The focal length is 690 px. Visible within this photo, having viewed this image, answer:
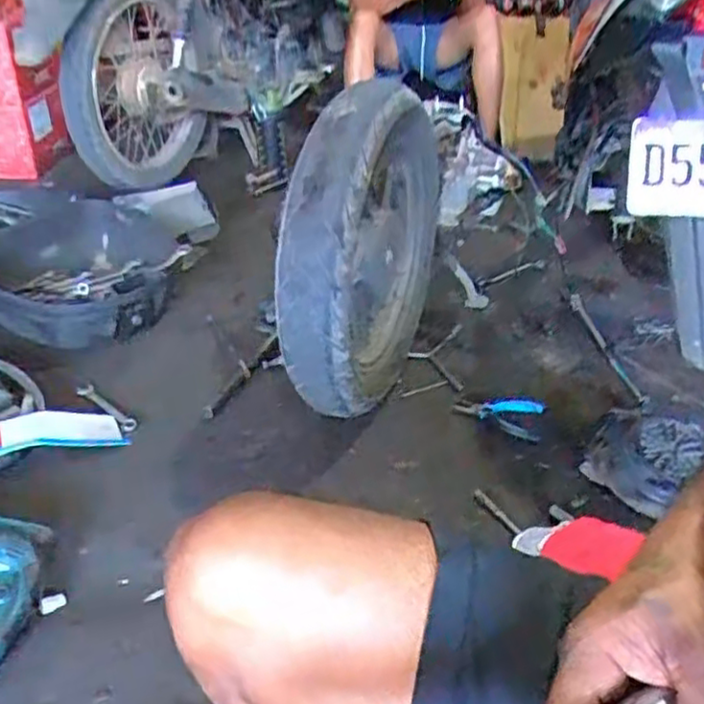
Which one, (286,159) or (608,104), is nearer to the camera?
(608,104)

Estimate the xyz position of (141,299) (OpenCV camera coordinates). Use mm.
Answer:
(-398, -99, 1305)

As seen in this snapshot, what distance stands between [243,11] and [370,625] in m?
1.869

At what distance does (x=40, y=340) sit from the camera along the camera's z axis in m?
1.225

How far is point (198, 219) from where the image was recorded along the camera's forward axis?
1.542m

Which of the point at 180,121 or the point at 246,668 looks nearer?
the point at 246,668

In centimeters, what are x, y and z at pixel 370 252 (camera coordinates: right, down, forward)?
(2.9, -15.2, 105.6)

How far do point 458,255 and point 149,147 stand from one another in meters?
0.846

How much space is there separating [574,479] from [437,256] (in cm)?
49.8

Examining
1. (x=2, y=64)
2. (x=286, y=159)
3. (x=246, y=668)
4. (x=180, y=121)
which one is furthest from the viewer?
(x=286, y=159)

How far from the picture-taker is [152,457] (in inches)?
42.16

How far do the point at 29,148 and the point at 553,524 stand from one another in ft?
5.171

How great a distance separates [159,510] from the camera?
997 millimetres

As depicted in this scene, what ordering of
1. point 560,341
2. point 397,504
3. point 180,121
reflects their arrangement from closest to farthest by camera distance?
point 397,504 < point 560,341 < point 180,121

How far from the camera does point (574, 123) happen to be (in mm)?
1428

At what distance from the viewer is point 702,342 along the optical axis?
2.942 feet

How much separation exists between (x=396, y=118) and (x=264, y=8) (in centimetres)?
127.3

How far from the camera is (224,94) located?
1.739 metres

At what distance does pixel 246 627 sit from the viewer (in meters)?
0.372

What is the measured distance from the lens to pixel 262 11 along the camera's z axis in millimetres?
1985

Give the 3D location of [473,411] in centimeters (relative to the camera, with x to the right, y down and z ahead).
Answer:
(20.3, 10.0, 115.5)

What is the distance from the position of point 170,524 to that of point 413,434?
1.313 ft

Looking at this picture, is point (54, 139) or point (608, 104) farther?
point (54, 139)
